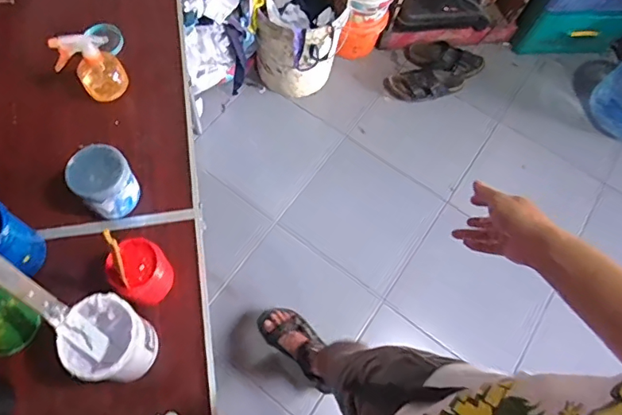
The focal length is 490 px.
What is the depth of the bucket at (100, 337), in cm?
69.8
